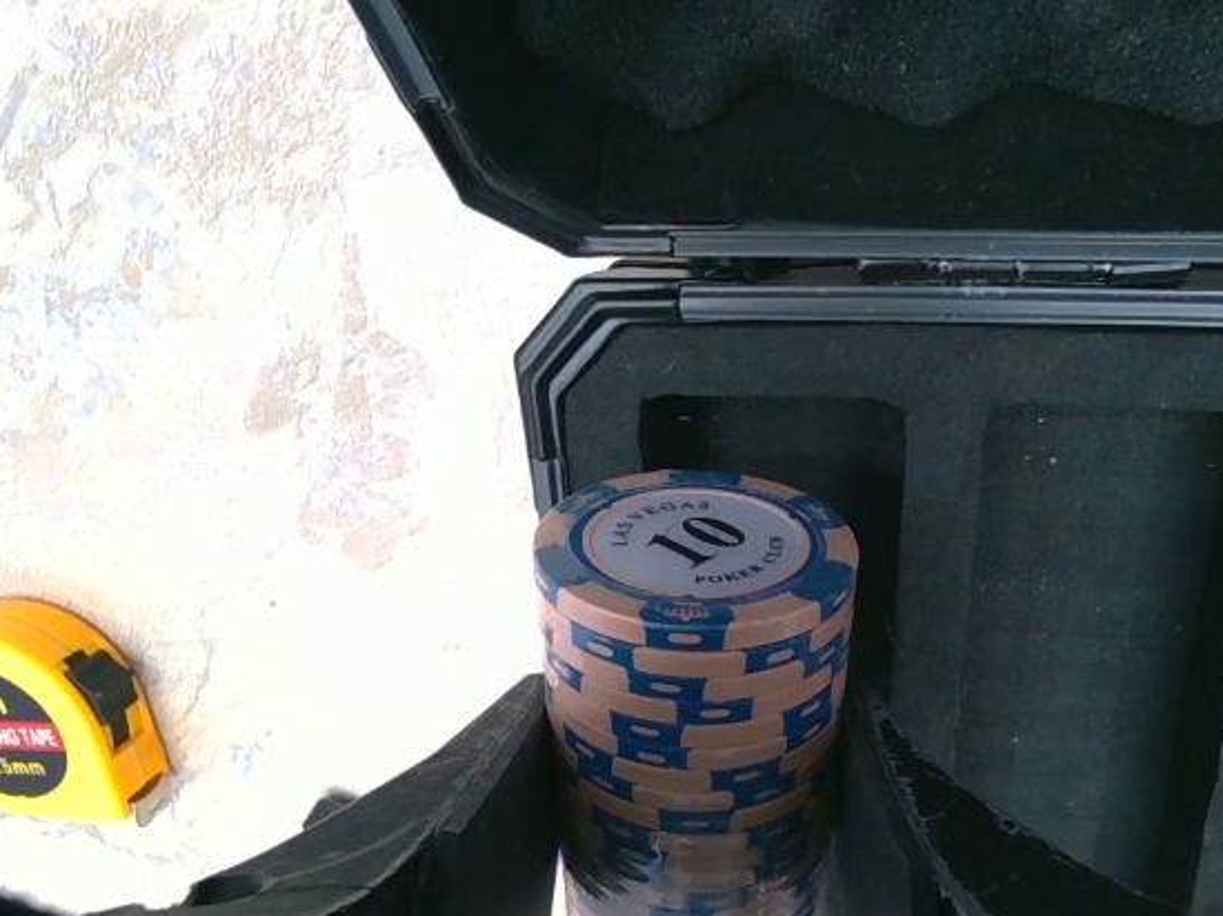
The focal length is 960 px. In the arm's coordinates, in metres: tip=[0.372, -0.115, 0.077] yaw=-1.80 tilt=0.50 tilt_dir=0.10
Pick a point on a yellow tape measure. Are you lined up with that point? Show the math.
Yellow tape measure: at (25, 708)
Where the gripper would land: (705, 696)
Offset right in the picture ~ -0.184 m
Offset up in the picture ~ -0.049 m
Picture right, in the arm's axes = (cos(yaw), sin(yaw)) = (cos(-1.80), sin(-1.80)) = (-0.227, -0.974)
Picture up, in the arm's axes = (-sin(yaw), cos(yaw)) = (0.974, -0.227)
Move = offset right * picture right + offset up * picture up = -0.184 * (-0.227, -0.974) + (-0.049) * (0.974, -0.227) = (-0.006, 0.190) m
Goal = tip + move = (0.372, -0.115) + (-0.006, 0.190) = (0.366, 0.075) m
Distance to move = sqrt((-0.006)**2 + 0.190**2) = 0.190 m
Lined up (within 0.02 m)? 0.190 >= 0.02, so no
